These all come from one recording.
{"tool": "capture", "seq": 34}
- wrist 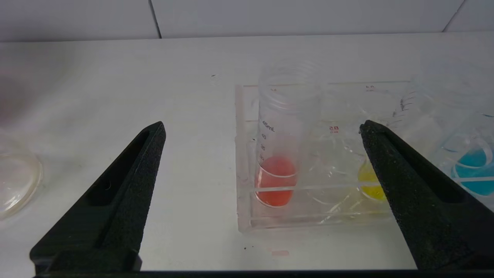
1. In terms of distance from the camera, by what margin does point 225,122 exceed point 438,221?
About 188 mm
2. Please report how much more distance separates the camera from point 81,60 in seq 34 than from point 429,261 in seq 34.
About 236 mm
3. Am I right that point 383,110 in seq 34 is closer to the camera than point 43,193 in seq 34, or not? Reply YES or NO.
NO
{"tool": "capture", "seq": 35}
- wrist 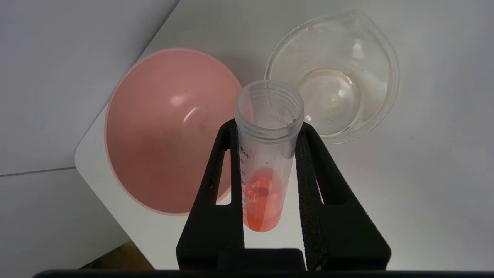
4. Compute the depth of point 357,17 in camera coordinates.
About 251 mm
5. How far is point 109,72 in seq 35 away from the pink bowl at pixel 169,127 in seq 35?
About 105 mm
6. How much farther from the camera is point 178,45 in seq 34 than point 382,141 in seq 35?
85 mm
